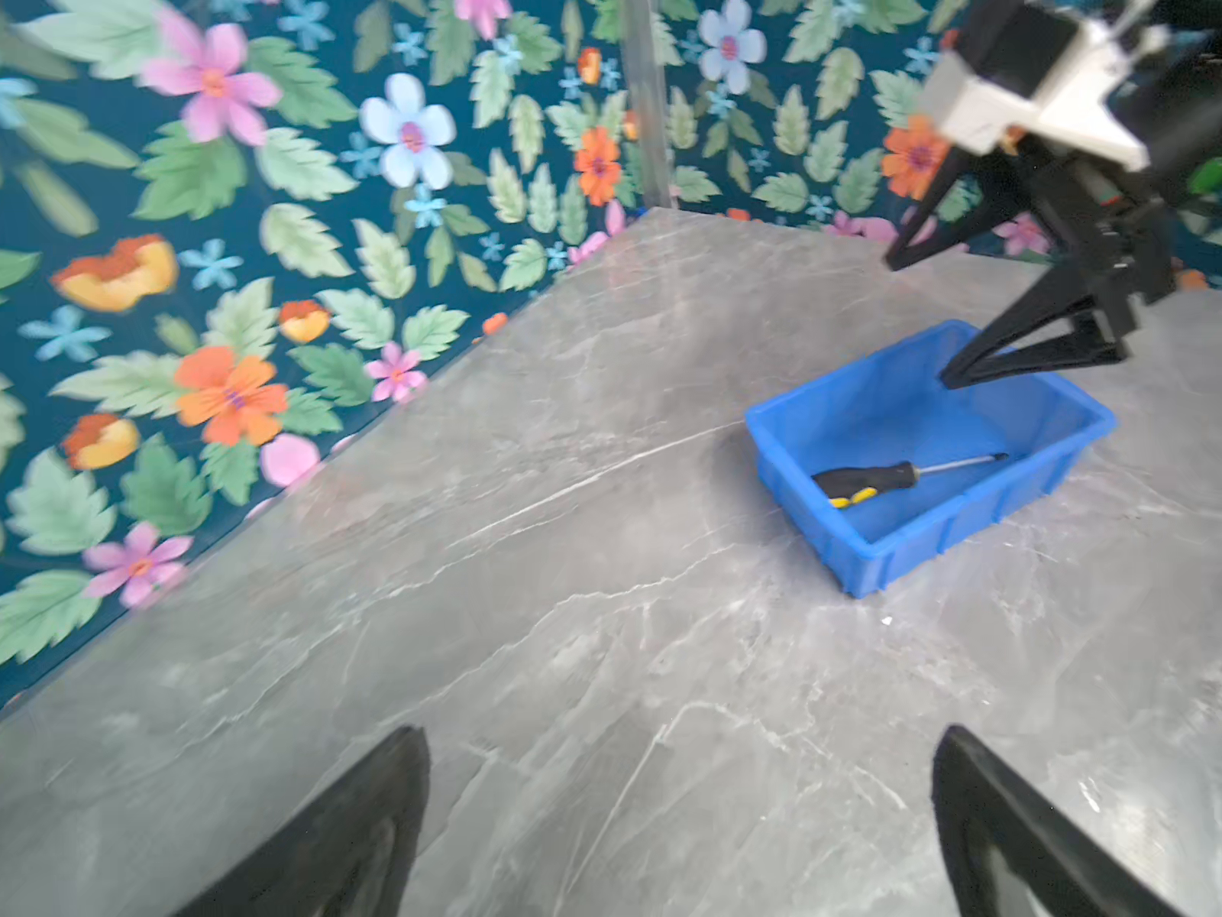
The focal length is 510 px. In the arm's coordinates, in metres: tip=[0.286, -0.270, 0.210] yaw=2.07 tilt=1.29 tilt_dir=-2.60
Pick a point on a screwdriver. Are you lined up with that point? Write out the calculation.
Screwdriver: at (847, 485)
Going straight down, the gripper lands: below the image
Offset right in the image: about 0.095 m
Offset up in the image: about 0.217 m
Image right, in the arm's axes = (cos(yaw), sin(yaw)) = (cos(2.07), sin(2.07)) = (-0.479, 0.878)
Image up, in the arm's axes = (-sin(yaw), cos(yaw)) = (-0.878, -0.479)
Move = offset right * image right + offset up * image up = 0.095 * (-0.479, 0.878) + 0.217 * (-0.878, -0.479) = (-0.236, -0.021) m
Target = tip + move = (0.286, -0.270) + (-0.236, -0.021) = (0.050, -0.291) m
Length of the move = sqrt((-0.236)^2 + (-0.021)^2) = 0.237 m
Lined up (within 0.02 m)? 0.237 >= 0.02, so no
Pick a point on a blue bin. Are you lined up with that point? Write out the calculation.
Blue bin: at (873, 415)
Going straight down, the gripper lands: below the image
Offset right in the image: about 0.136 m
Offset up in the image: about 0.298 m
Image right, in the arm's axes = (cos(yaw), sin(yaw)) = (cos(2.07), sin(2.07)) = (-0.479, 0.878)
Image up, in the arm's axes = (-sin(yaw), cos(yaw)) = (-0.878, -0.479)
Move = offset right * image right + offset up * image up = 0.136 * (-0.479, 0.878) + 0.298 * (-0.878, -0.479) = (-0.327, -0.023) m
Target = tip + move = (0.286, -0.270) + (-0.327, -0.023) = (-0.041, -0.293) m
Length of the move = sqrt((-0.327)^2 + (-0.023)^2) = 0.328 m
Lined up (within 0.02 m)? 0.328 >= 0.02, so no
